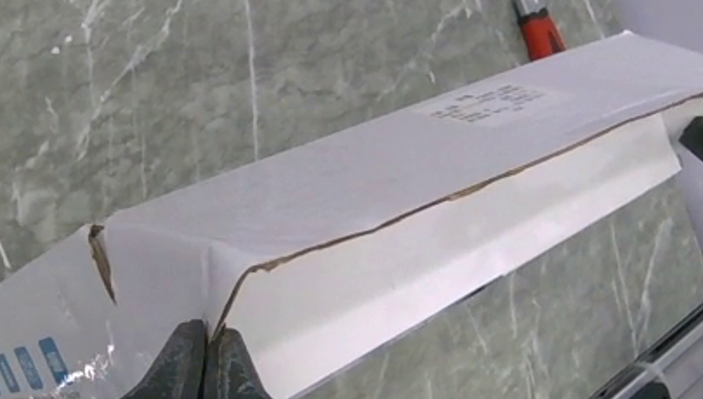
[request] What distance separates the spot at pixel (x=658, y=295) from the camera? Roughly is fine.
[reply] 70 cm.
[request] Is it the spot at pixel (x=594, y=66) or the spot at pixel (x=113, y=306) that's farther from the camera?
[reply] The spot at pixel (x=594, y=66) is more distant.
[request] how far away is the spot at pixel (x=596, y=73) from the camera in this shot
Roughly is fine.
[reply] Roughly 32 cm.
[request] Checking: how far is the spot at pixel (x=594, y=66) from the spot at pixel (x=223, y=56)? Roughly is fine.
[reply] Looks like 23 cm.
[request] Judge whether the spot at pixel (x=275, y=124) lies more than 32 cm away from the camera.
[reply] yes
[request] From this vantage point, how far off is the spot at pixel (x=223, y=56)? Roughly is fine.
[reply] I'd say 46 cm.
